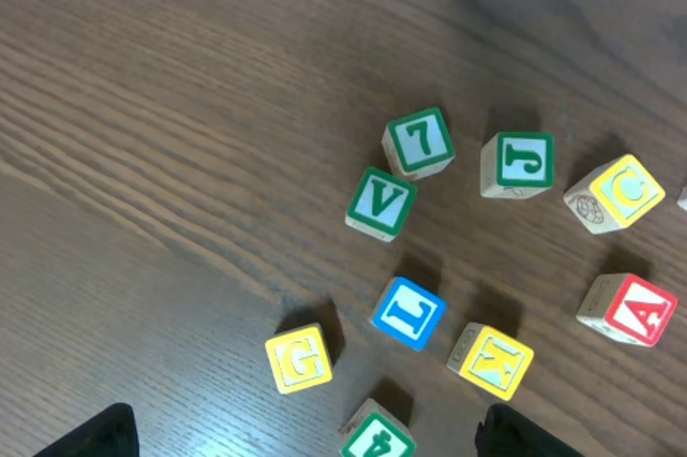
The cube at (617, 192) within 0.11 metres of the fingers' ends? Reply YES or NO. NO
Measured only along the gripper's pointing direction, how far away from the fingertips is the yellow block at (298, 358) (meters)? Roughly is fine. 0.14 metres more.
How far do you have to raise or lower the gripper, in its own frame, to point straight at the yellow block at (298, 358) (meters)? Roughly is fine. The gripper should go 0.09 metres down.
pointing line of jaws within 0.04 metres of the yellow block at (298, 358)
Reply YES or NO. NO
